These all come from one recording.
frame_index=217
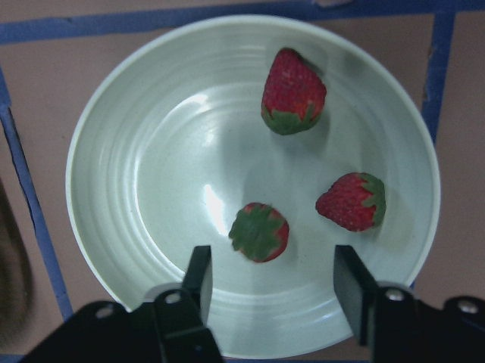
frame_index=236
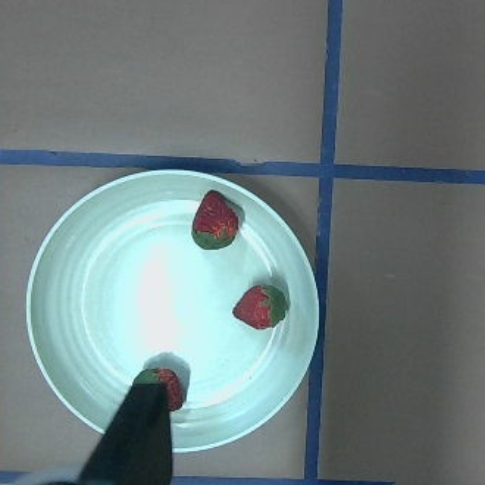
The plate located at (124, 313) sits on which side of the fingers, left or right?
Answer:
Left.
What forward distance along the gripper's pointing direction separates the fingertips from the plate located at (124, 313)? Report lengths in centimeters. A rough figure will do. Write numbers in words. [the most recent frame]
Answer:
Thirty-one centimetres.
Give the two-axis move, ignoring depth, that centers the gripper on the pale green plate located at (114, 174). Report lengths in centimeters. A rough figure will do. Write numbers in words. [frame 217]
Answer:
Left: nine centimetres, up: three centimetres.
